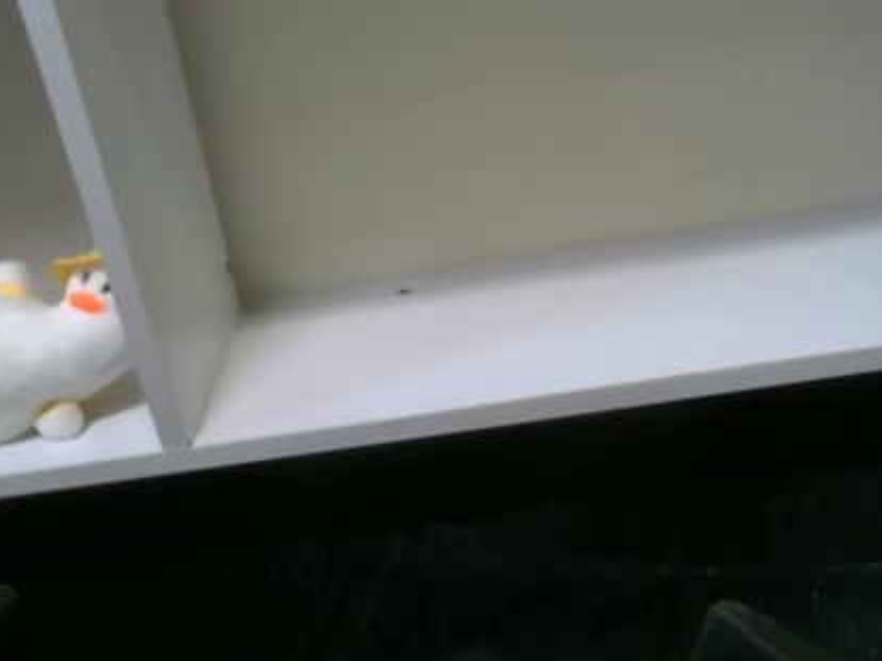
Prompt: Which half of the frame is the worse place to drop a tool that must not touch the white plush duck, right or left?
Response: left

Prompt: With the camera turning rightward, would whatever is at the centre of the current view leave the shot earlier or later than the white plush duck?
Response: later

